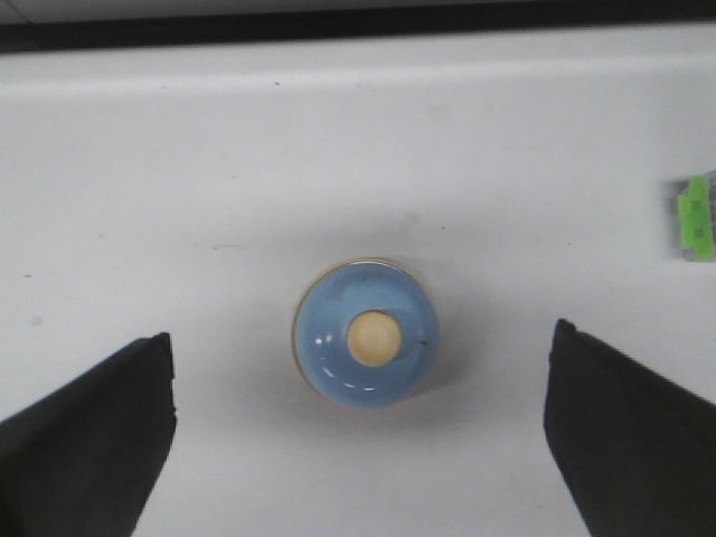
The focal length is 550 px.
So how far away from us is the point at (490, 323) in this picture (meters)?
0.253
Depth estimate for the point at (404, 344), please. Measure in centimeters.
21.1
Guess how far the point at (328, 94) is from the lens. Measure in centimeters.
25.9
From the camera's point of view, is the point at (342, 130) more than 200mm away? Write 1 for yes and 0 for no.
1
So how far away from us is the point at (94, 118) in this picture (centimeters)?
25.0
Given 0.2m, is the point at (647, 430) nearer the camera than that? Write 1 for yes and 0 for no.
1
